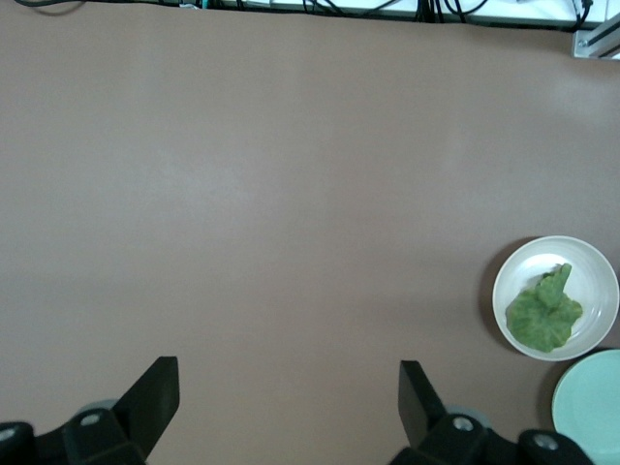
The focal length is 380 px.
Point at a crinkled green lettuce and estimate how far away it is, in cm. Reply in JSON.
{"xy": [543, 314], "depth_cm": 59.3}
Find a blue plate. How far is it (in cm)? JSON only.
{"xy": [586, 397], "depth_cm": 60.8}
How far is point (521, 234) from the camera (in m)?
0.605
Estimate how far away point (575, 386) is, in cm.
60.7
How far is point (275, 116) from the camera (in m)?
0.604
